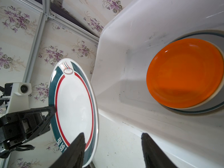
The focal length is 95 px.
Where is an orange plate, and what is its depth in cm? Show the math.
Position in the image: (186, 73)
Edges: (163, 48), (208, 98)
Apparent span = sqrt((208 - 163)^2 + (98 - 48)^2) = 67 px
Actual span: about 14.8 cm
Depth = focal length * actual span / apparent span = 95 * 14.8 / 67 = 21.0 cm
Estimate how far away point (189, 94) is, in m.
0.20
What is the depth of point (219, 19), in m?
0.22
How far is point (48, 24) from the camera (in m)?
0.59
